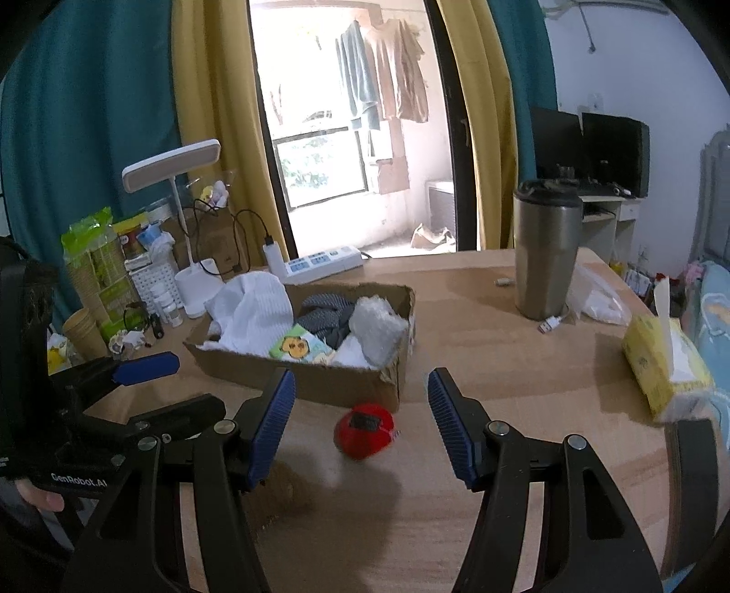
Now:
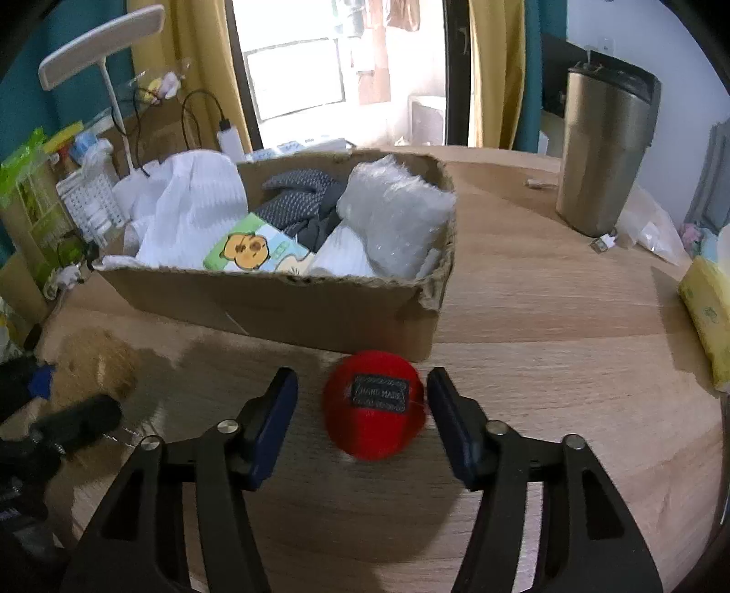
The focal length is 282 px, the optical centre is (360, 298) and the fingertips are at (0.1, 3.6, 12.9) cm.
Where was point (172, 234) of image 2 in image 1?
[243, 330]
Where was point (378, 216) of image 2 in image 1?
[368, 333]
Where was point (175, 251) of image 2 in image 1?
[245, 341]
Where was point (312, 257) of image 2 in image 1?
[334, 353]
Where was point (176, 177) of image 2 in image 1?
[246, 293]
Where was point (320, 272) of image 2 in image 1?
[337, 363]
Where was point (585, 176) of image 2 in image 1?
[528, 279]
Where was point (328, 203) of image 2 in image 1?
[344, 318]
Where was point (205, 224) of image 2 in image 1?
[265, 326]
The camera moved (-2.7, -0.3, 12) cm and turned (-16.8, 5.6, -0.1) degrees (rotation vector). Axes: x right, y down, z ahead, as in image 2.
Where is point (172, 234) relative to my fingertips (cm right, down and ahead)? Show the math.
Same point in image 1: (243, 330)
Lens distortion: too large to triangulate
Depth by eye ≈ 16.9 cm
Right of the camera ≈ -13.8 cm
Down from the camera ≈ -4.7 cm
From the fingertips = (right, down, depth) - fingertips = (-13.8, -4.7, 16.9) - (0.1, 3.6, 12.9) = (-13.9, -8.3, 4.0) cm
Would the fingertips close on that exact spot? no
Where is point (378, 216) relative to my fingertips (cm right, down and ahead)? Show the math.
Same point in image 1: (368, 333)
Lens distortion: small
Corrected for the turn = (368, 333) rotated by (16.8, -5.6, 0.1) degrees = (340, 250)
Disparity in x = 340 - 378 = -38 px
Pixels from centre = 340 - 360 = -20 px
Depth = (focal length * move right - pixels from centre * move ahead) / disparity = (282 * (-2.7) - (-20) * 12) / (-38) = (-761.4 - (-240)) / (-38) = -521.4 / (-38) = 13.7 cm
Right of the camera = (x - centre x) * depth / focal length = (378 - 360) * 13.7 / 282 = 0.9 cm
Down from the camera = (y - centre y) * depth / focal length = (216 - 298) * 13.7 / 282 = -4.0 cm
From the fingertips = (right, down, depth) - fingertips = (0.9, -4.0, 13.7) - (0.1, 3.6, 12.9) = (0.8, -7.6, 0.8) cm
Would the fingertips close on that exact spot? no
